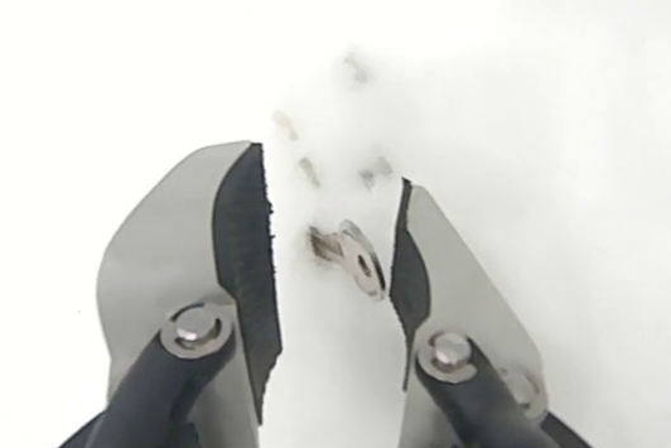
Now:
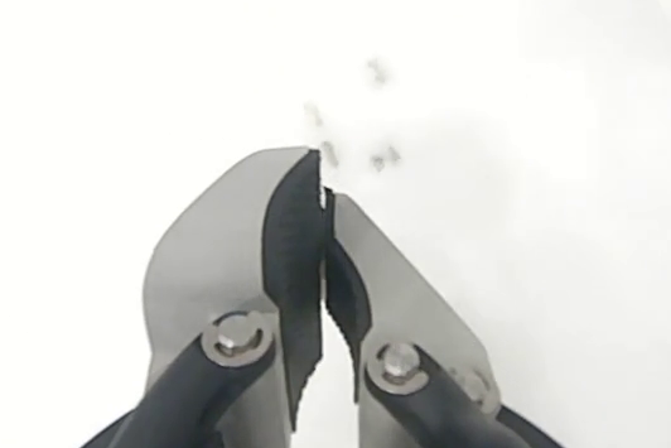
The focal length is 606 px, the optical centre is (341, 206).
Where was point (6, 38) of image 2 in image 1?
out of view
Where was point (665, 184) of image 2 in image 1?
out of view
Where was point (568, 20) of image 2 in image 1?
out of view
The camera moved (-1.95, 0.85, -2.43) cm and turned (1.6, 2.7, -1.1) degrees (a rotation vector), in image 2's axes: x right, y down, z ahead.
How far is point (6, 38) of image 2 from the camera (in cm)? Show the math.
Match in image 1: out of view, so can't triangulate
Depth ≈ 23.8 cm
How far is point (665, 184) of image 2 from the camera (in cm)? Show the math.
Match in image 1: out of view, so can't triangulate
Depth ≈ 16.7 cm
